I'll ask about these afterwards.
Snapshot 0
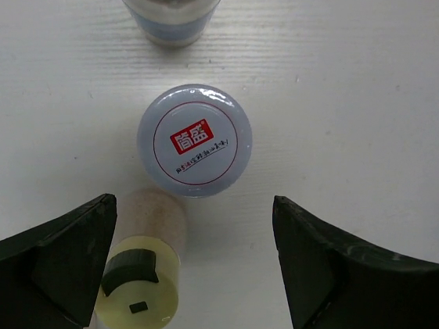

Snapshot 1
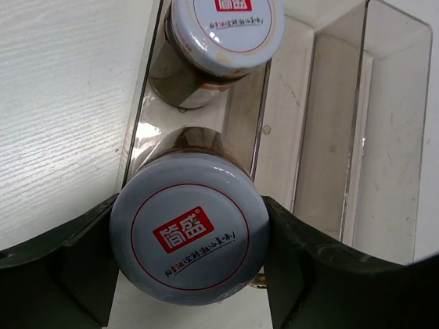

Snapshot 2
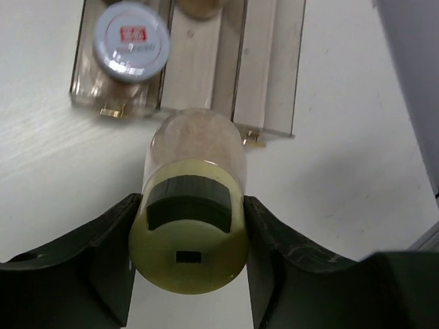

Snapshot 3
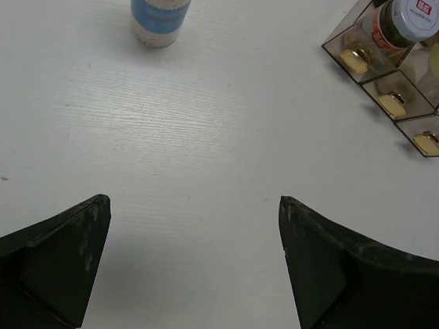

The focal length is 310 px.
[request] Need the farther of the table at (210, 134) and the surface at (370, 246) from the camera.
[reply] The table at (210, 134).
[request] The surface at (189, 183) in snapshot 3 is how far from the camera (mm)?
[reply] Around 371 millimetres.
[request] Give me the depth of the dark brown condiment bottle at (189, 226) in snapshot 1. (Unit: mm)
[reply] Around 108 millimetres.
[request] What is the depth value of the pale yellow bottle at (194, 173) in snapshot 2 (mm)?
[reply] Around 131 millimetres.
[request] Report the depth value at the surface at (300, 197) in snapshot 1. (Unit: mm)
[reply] Around 285 millimetres.
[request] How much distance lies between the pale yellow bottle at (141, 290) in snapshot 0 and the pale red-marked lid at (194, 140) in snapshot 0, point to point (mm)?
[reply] Around 86 millimetres.
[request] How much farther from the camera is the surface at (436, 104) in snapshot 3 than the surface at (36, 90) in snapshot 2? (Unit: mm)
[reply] 109 millimetres.
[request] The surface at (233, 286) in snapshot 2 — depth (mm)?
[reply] Around 399 millimetres.
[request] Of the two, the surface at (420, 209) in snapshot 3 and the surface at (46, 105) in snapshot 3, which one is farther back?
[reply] The surface at (420, 209) in snapshot 3.
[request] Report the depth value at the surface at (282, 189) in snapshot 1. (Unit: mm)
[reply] Around 280 millimetres.
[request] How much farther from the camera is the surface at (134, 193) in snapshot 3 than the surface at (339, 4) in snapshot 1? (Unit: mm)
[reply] 87 millimetres.
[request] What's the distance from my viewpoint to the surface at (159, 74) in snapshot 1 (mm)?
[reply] Around 204 millimetres.
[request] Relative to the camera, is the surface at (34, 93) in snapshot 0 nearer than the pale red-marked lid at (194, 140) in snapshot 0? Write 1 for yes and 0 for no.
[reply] 0
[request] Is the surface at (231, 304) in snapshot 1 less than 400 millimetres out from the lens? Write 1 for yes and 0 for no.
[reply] 1
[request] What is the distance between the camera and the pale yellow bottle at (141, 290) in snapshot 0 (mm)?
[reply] Around 164 millimetres.
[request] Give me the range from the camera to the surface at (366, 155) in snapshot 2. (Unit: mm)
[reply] Around 497 millimetres.
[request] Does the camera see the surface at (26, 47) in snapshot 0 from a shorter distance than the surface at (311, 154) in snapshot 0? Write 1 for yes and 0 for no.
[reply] 1
